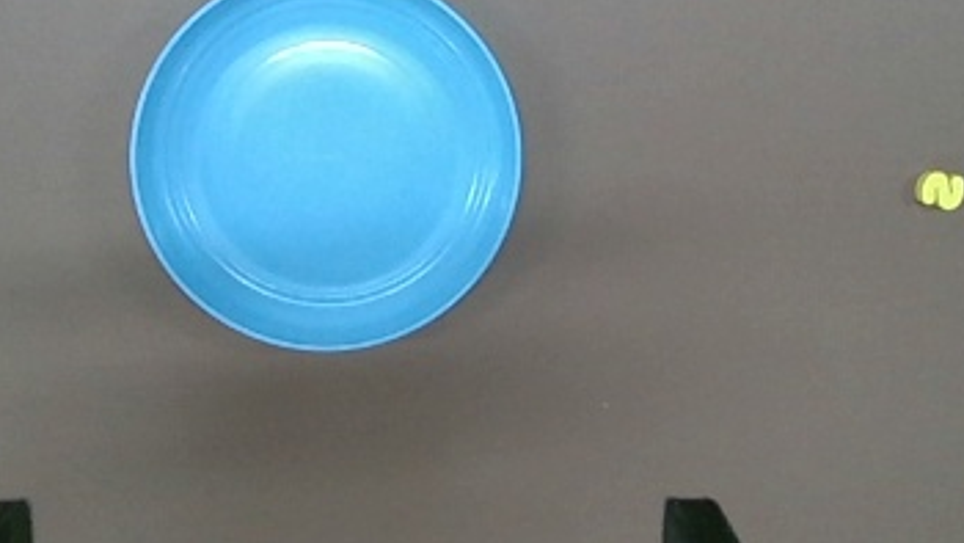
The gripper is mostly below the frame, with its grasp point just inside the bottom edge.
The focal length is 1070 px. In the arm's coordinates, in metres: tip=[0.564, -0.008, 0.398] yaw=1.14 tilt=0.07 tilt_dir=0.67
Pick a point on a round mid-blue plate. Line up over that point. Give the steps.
Round mid-blue plate: pixel (329, 128)
Where the gripper would land: (352, 148)
Offset right in the image: about -0.012 m
Offset up in the image: about 0.011 m
Image right, in the arm's axes = (cos(yaw), sin(yaw)) = (cos(1.14), sin(1.14)) = (0.418, 0.909)
Image up, in the arm's axes = (-sin(yaw), cos(yaw)) = (-0.909, 0.418)
Move = offset right * image right + offset up * image up = -0.012 * (0.418, 0.909) + 0.011 * (-0.909, 0.418) = (-0.015, -0.006) m
New position = tip + move = (0.564, -0.008) + (-0.015, -0.006) = (0.549, -0.014) m
Distance to move = sqrt((-0.015)^2 + (-0.006)^2) = 0.016 m
Lined up before moving (within 0.02 m)? 0.016 < 0.02, so yes
